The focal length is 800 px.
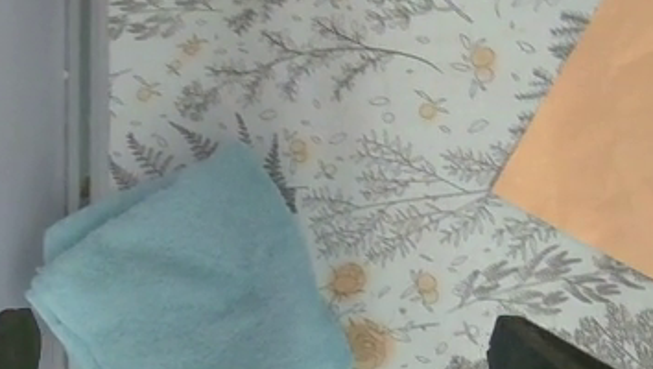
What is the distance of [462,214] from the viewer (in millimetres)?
451

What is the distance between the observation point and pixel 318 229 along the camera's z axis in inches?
18.40

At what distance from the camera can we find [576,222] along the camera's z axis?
43.7cm

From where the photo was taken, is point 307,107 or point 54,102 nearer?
point 307,107

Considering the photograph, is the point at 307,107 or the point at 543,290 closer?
the point at 543,290

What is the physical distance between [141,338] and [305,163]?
140 mm

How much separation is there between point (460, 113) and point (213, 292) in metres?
0.172

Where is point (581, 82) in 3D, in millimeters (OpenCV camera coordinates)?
(138, -55, 445)

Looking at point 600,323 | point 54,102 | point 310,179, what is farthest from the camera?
point 54,102

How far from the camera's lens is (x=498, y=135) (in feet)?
1.482

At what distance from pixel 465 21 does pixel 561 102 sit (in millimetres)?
71

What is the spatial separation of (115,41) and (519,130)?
10.09 inches

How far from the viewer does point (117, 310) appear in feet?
1.462

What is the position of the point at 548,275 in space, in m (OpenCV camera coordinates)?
(0.120, 0.050, 0.439)

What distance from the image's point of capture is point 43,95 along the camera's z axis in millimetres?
514

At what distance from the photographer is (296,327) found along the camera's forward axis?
16.99 inches

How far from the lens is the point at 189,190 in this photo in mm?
447

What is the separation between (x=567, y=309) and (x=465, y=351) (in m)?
0.059

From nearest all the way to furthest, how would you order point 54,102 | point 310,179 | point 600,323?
point 600,323 < point 310,179 < point 54,102

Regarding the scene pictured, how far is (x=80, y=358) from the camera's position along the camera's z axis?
459 millimetres

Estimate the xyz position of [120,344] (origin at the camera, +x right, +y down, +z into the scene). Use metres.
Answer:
(-0.119, 0.092, 0.448)

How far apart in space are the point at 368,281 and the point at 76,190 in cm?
21.3
